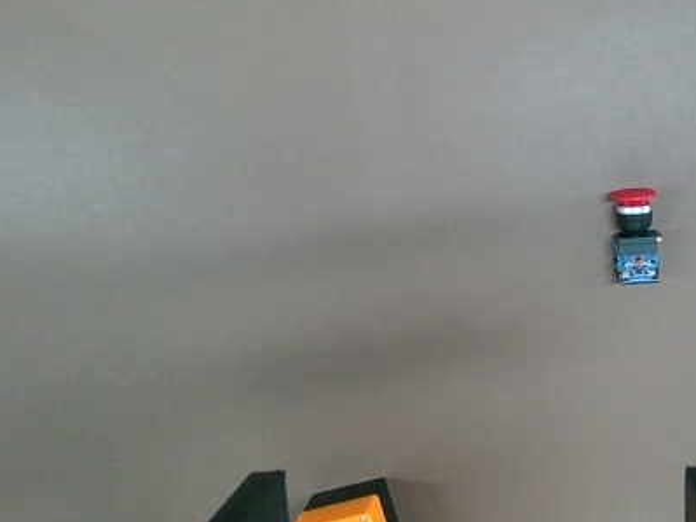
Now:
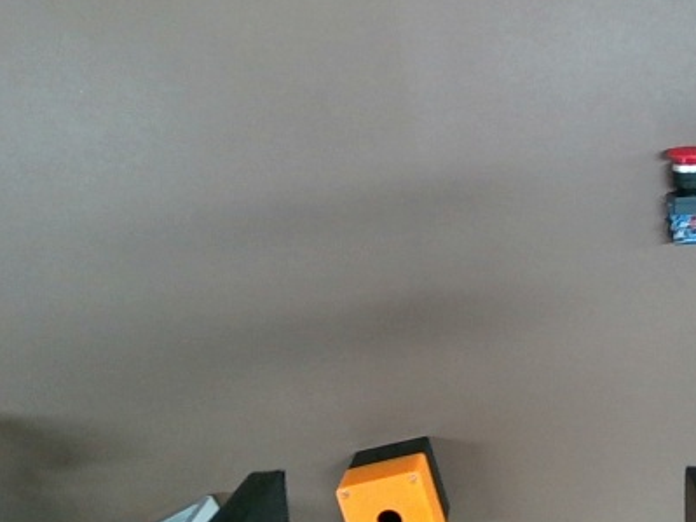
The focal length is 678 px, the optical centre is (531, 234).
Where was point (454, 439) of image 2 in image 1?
[410, 479]
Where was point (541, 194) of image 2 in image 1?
[490, 237]
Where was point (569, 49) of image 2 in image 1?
[514, 96]
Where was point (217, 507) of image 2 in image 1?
out of view
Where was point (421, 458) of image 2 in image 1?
[375, 499]
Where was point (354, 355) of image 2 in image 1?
[310, 397]
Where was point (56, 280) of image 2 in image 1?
[18, 326]
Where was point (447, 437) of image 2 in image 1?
[403, 478]
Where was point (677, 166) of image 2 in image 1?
[621, 208]
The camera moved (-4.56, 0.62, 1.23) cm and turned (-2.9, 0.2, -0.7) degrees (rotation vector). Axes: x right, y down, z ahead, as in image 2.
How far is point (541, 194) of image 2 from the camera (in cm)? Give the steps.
In image 1: (490, 237)
Lens distortion: small
Without the rotation = (490, 237) rotated by (2.9, -0.2, 0.7) degrees = (488, 202)
Parallax in x = 488 - 541 = -53 px
Pixels from centre = 488 - 531 = -43 px
Depth = (focal length * move right - pixels from centre * move ahead) / parallax = (678 * (-4.56) - (-43) * 1.23) / (-53) = (-3091.68 - (-52.89)) / (-53) = -3038.79 / (-53) = 57.3 cm
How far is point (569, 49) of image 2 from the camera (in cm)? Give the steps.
In image 1: (514, 96)
Lens distortion: small
Without the rotation = (514, 96) rotated by (2.9, -0.2, 0.7) degrees = (513, 60)
Parallax in x = 513 - 569 = -56 px
Pixels from centre = 513 - 531 = -18 px
Depth = (focal length * move right - pixels from centre * move ahead) / parallax = (678 * (-4.56) - (-18) * 1.23) / (-56) = (-3091.68 - (-22.14)) / (-56) = -3069.54 / (-56) = 54.8 cm
